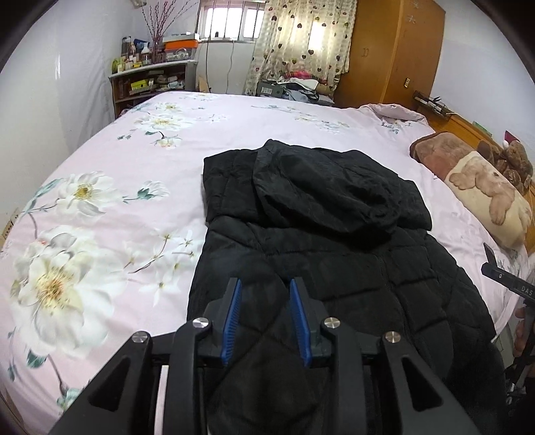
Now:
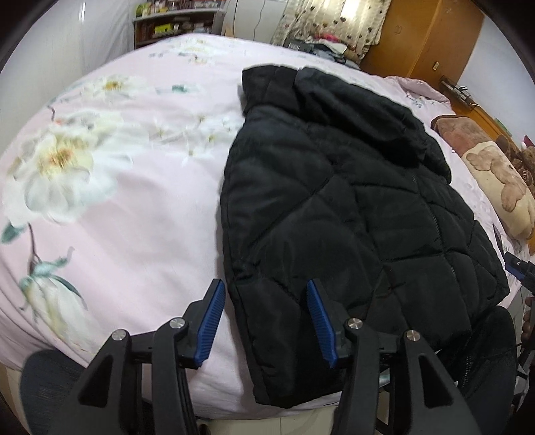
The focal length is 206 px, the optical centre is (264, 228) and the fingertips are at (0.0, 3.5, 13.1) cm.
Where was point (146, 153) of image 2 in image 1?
[123, 291]
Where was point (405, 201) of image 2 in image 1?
[367, 305]
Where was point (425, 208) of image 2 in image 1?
[390, 300]
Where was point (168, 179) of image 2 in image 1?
[144, 323]
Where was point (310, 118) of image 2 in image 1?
[269, 223]
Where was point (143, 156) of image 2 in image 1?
[121, 296]
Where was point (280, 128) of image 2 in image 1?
[233, 260]
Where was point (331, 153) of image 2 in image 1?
[287, 273]
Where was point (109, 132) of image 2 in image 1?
[88, 263]
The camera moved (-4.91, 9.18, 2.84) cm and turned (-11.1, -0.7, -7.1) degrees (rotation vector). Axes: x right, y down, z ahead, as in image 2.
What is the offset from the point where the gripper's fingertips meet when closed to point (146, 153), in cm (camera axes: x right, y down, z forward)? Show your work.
Match in image 1: (123, 291)
Lens distortion: too large to triangulate
Depth by eye: about 17.1 cm
Right of the camera: about -11.8 cm
Down from the camera: about -7.4 cm
From the fingertips = (right, down, depth) - fingertips = (-11.8, -7.4, 17.1) - (0.0, 3.5, 13.1) = (-11.8, -10.9, 4.0) cm
Is that point where the fingertips would close? no
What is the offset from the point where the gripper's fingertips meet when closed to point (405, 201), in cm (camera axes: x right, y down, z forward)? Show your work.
Match in image 1: (367, 305)
Lens distortion: too large to triangulate
Depth by eye: about 19.1 cm
Right of the camera: about 16.0 cm
Down from the camera: about -3.0 cm
From the fingertips = (right, down, depth) - fingertips = (16.0, -3.0, 19.1) - (0.0, 3.5, 13.1) = (16.0, -6.5, 6.0) cm
Is that point where the fingertips would close? no
